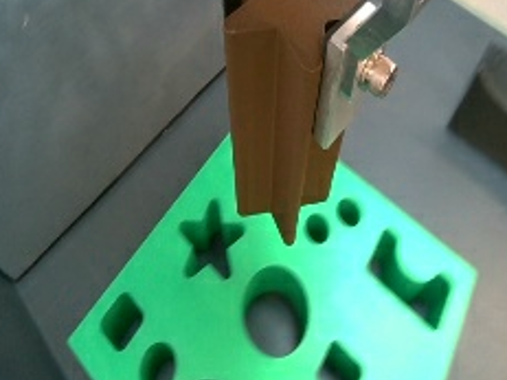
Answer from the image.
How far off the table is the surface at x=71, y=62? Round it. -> 8 cm
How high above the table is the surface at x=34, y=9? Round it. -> 12 cm
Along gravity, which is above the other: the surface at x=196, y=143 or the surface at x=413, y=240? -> the surface at x=413, y=240
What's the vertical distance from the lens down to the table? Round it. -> 32 cm
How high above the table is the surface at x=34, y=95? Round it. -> 8 cm
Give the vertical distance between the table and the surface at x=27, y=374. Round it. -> 4 cm
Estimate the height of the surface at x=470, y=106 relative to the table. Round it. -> 4 cm
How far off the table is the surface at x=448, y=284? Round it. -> 5 cm
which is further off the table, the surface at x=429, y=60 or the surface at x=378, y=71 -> the surface at x=378, y=71
